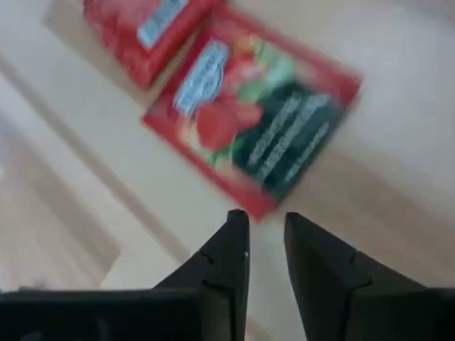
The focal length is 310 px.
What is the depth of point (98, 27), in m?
0.167
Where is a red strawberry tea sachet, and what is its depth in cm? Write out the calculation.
Position in the image: (248, 110)
Opposite edges: (205, 175), (291, 42)
Size in the image = sqrt((291 - 205)**2 + (175 - 42)**2) = 158 px
Actual size ~ 6.5 cm
Depth = focal length * actual size / size in the image = 310 * 6.5 / 158 = 12.8 cm
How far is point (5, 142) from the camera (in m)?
0.194
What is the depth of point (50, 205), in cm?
17.3
